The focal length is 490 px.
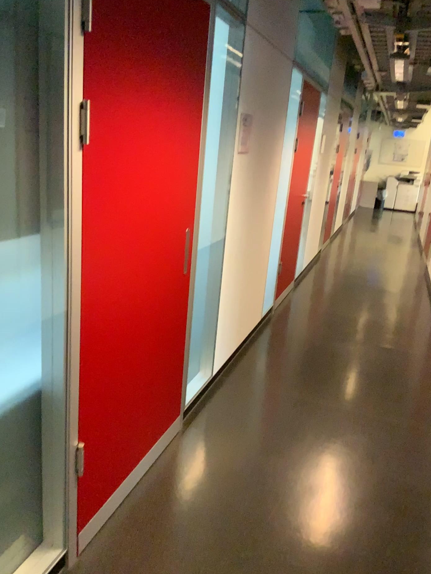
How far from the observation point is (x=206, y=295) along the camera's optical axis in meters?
2.92

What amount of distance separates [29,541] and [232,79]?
94.8 inches

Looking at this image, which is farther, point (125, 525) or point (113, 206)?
point (125, 525)

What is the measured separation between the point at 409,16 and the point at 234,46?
3.27ft

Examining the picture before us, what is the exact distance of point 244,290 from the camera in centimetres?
354

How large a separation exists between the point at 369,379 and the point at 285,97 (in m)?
2.20

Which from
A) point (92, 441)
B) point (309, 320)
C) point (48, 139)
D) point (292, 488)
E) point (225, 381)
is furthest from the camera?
point (309, 320)

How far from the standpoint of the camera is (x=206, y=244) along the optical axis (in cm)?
285

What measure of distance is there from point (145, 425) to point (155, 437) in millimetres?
173

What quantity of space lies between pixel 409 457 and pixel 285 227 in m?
2.52

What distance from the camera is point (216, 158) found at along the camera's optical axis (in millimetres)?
2810

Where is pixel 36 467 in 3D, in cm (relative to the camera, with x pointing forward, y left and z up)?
(171, 61, -62)

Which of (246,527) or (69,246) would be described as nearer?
(69,246)

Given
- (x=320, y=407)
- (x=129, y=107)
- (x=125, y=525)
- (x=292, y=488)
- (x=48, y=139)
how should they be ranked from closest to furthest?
(x=48, y=139), (x=129, y=107), (x=125, y=525), (x=292, y=488), (x=320, y=407)

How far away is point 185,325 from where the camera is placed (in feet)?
8.56

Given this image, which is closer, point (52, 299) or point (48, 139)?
point (48, 139)

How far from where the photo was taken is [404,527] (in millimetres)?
2184

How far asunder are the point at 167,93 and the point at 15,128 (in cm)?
75

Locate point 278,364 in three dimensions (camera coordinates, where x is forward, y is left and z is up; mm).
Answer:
(3667, -467, -577)

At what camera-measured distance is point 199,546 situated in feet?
6.45

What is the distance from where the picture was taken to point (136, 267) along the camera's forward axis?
194 cm

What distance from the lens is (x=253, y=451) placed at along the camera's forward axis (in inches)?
103

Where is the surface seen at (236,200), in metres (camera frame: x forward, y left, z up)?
(3.08, -0.13, 0.54)
